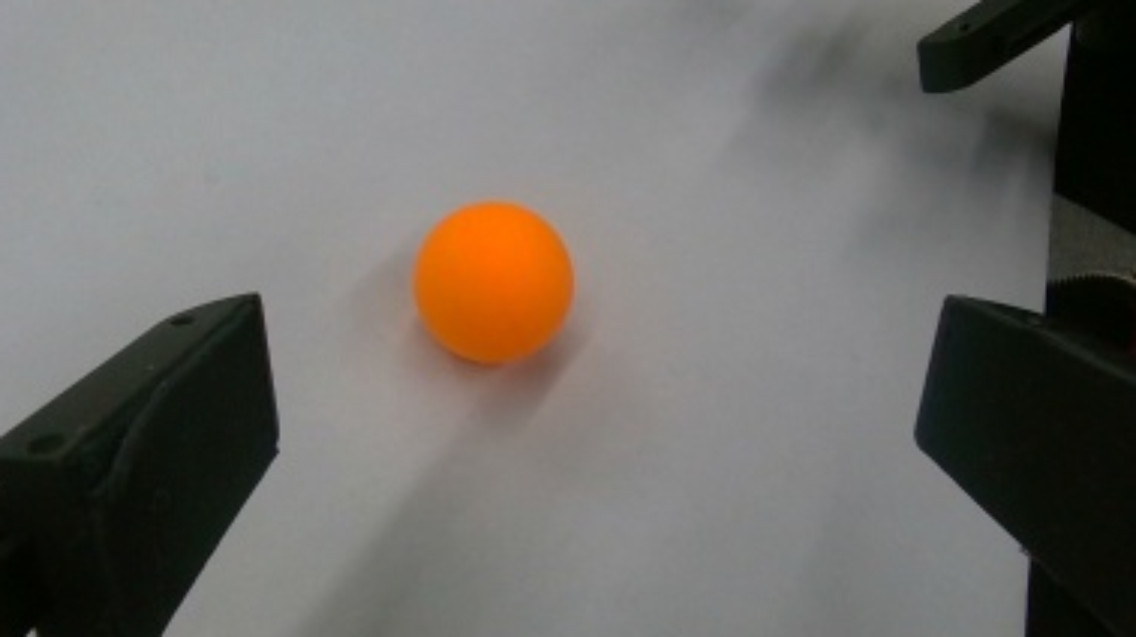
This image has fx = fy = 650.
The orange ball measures 3.8 cm across.
